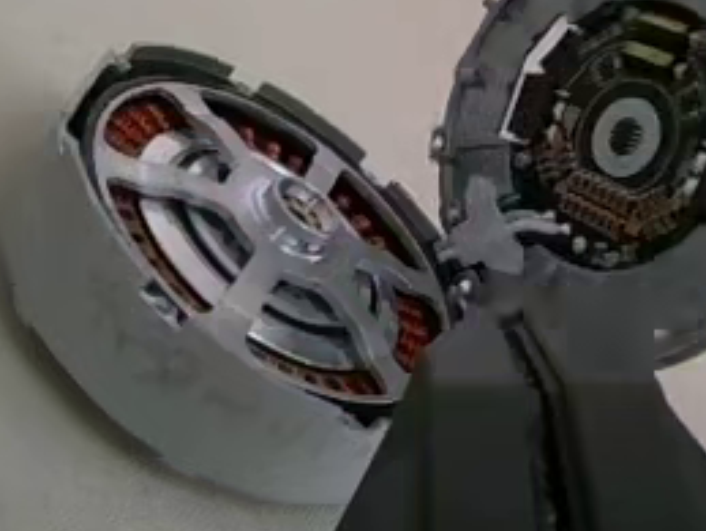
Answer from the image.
As far as I can tell, pixel (x=170, y=407) is 17.1 cm from the camera.
Pixel (x=28, y=330) lies at roughly 18.5 cm from the camera.
The direct distance between pixel (x=102, y=246) and pixel (x=113, y=450) works out to 3.5 cm.
The distance from the camera to pixel (x=205, y=104) is 19.8 cm.
Between pixel (x=478, y=194) and pixel (x=306, y=164), the one that comes first in depth is pixel (x=478, y=194).
Measured from the camera, pixel (x=102, y=246) is 16.8 cm away.
Pixel (x=306, y=164) and pixel (x=28, y=330) are 5.8 cm apart.
